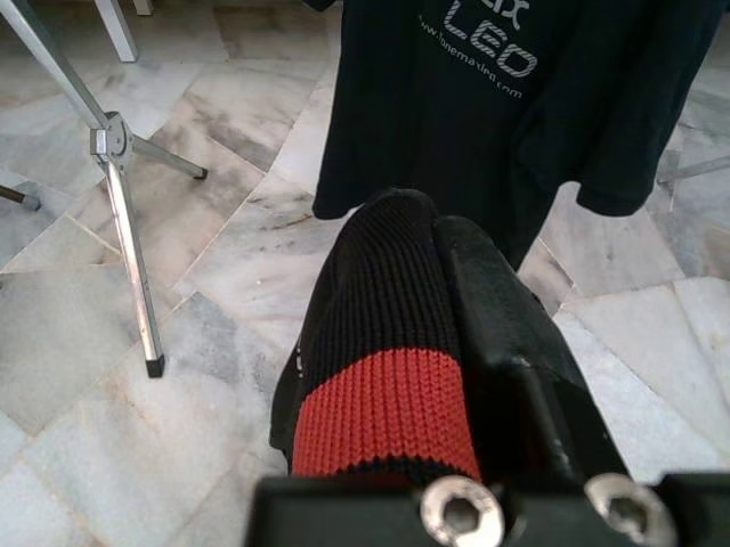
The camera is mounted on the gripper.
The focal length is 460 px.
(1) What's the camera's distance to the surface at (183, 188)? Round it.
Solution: Approximately 97 centimetres
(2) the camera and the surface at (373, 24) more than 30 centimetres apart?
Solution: Yes
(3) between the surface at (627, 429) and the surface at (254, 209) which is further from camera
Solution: The surface at (254, 209)
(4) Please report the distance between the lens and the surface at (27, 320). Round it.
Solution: Approximately 79 centimetres
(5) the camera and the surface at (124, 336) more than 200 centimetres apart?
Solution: No
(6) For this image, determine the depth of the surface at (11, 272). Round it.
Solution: Approximately 84 centimetres
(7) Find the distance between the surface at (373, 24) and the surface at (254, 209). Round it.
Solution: Approximately 54 centimetres
